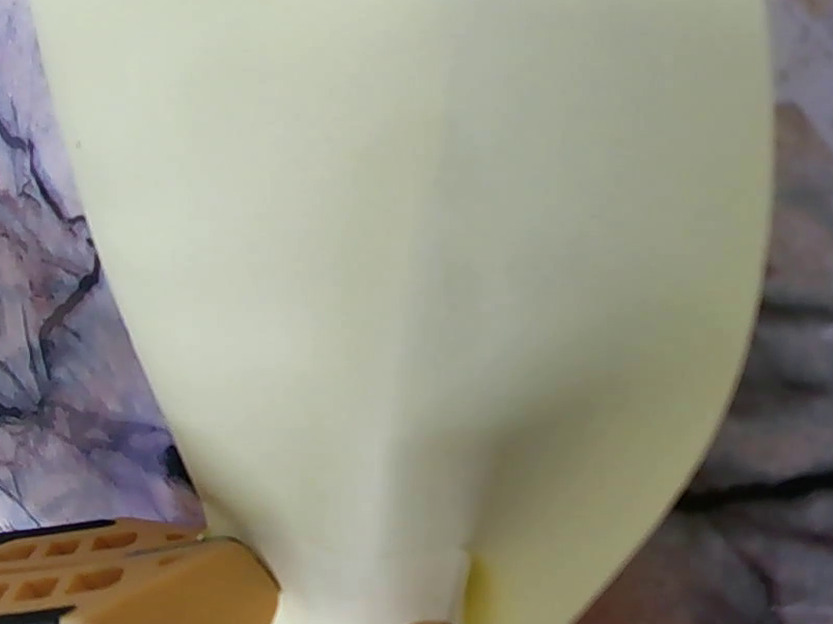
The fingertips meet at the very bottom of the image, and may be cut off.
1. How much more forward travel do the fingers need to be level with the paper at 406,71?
0.024 m ahead.
